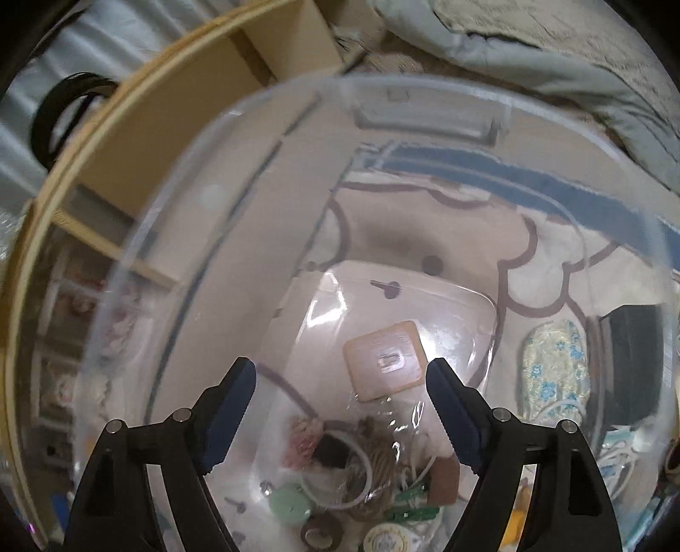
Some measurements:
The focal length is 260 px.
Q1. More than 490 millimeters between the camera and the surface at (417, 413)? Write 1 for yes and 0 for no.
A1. 0

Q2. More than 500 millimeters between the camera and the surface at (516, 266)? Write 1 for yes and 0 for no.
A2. 0

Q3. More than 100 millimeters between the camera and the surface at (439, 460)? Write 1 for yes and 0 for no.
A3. 1

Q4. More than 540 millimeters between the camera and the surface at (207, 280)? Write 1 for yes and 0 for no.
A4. 0

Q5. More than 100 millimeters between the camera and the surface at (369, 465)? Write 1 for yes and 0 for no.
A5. 1

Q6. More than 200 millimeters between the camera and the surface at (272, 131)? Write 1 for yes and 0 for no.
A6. 1

